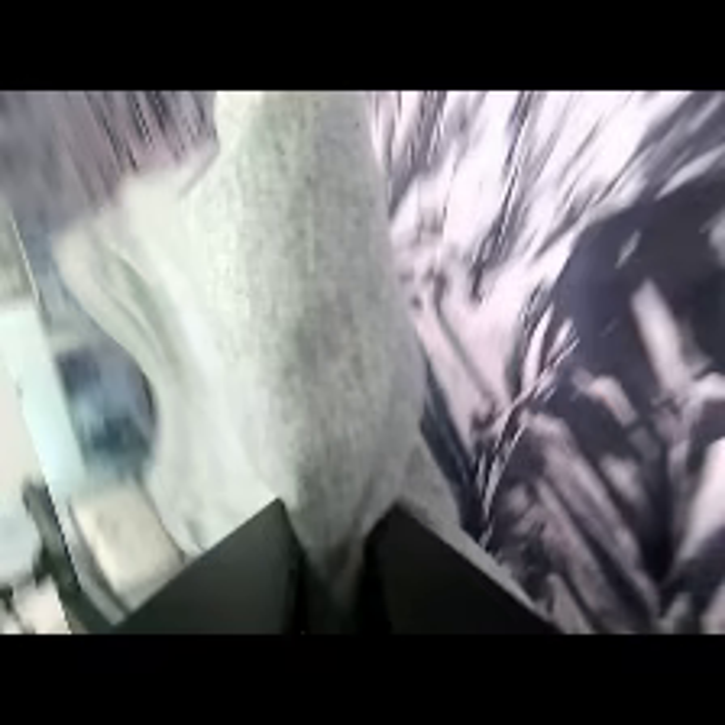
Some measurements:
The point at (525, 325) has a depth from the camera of 9.8 inches.
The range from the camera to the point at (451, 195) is 9.9 inches.
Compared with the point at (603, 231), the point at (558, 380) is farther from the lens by 1.5 inches.
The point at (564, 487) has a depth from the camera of 10.3 inches.
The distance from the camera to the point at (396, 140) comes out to 10.3 inches.
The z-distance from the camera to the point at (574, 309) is 9.0 inches.
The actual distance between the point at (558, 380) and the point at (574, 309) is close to 1.1 inches.
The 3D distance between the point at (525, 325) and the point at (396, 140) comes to 3.1 inches.
